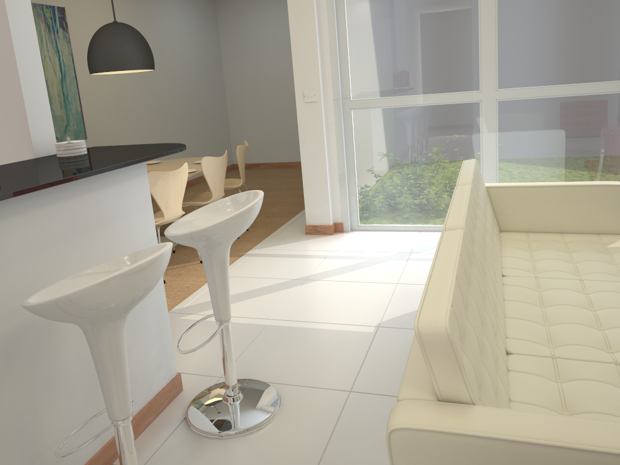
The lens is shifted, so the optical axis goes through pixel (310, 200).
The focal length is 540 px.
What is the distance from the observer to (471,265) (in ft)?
5.98

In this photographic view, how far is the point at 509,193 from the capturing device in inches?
131

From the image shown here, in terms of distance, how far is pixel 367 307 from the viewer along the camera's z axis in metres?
3.50

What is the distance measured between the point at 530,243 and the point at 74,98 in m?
5.29

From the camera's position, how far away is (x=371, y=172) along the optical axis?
16.8 ft

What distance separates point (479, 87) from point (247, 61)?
5738mm

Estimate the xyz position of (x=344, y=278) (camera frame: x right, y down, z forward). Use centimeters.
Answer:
(26, 59, 405)

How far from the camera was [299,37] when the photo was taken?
489cm

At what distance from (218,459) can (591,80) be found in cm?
401

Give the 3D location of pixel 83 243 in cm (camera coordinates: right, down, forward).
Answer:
(-88, 17, 208)

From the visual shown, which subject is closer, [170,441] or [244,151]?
[170,441]

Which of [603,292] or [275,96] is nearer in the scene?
[603,292]

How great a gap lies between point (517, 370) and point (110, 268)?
1427 mm

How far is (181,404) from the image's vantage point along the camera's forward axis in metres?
2.59

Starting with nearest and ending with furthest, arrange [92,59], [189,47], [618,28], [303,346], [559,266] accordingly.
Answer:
1. [559,266]
2. [303,346]
3. [618,28]
4. [92,59]
5. [189,47]

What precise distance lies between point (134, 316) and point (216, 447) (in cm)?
66

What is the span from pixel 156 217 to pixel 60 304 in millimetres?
3256

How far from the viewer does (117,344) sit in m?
1.66

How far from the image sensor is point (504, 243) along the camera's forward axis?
3156 mm

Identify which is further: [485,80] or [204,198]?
[204,198]

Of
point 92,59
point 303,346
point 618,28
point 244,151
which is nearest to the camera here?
point 303,346

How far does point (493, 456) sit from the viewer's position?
1.08m

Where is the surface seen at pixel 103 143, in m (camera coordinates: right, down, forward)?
(-2.59, -0.72, 6.73)
